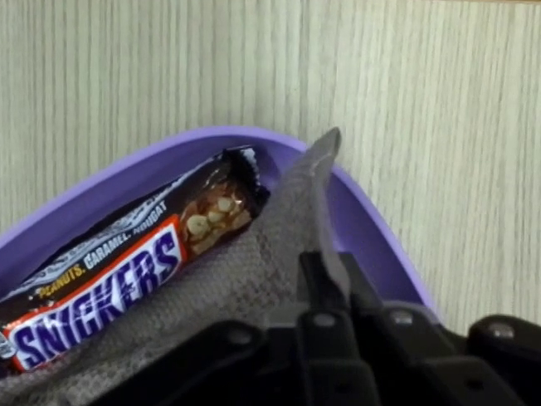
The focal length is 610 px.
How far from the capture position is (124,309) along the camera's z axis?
0.706 feet

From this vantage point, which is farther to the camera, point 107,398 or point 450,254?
point 450,254

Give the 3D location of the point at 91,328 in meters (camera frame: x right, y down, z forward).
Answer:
(-0.065, 0.046, 0.215)

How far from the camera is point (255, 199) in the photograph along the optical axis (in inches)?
9.09

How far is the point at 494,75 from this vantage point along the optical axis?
26.3 centimetres

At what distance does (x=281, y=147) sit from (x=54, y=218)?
8.9 centimetres

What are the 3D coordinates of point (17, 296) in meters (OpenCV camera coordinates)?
(-0.095, 0.035, 0.218)

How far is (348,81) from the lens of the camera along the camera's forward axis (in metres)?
0.26

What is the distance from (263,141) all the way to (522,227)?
0.12 m

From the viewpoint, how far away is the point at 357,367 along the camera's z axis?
0.10 meters

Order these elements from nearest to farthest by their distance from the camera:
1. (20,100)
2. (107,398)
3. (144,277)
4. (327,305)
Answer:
(107,398)
(327,305)
(144,277)
(20,100)

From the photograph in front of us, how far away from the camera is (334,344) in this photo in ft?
0.37

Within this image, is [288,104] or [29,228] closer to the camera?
[29,228]

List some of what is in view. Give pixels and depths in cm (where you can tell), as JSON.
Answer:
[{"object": "grey-brown cloth", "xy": [214, 300]}, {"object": "purple dish", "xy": [229, 132], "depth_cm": 22.1}]

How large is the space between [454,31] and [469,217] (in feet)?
0.25

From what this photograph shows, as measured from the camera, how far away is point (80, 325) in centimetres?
21.4

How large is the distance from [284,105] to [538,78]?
0.11 m

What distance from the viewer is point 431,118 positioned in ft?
0.86
